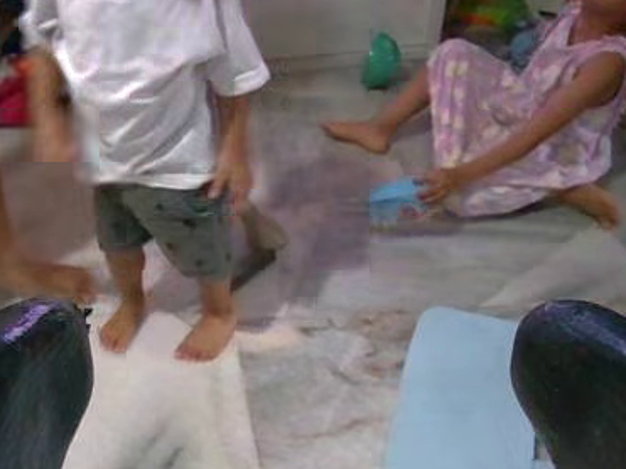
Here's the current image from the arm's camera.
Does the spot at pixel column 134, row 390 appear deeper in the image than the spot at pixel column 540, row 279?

No

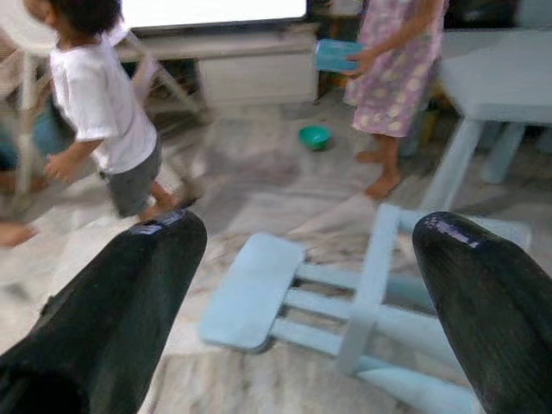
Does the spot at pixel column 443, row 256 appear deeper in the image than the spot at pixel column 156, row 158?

No

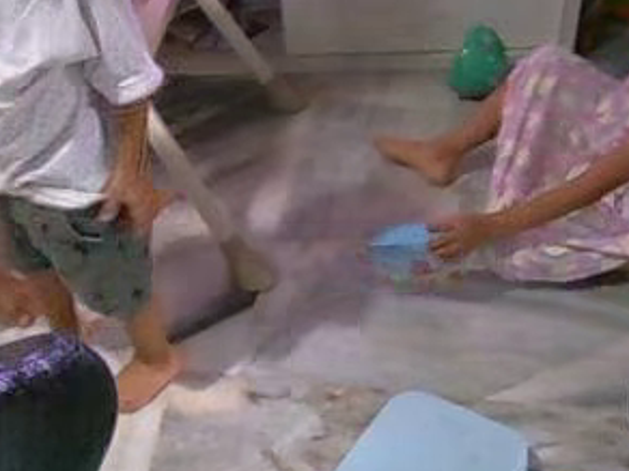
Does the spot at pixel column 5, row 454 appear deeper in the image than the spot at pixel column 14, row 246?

No

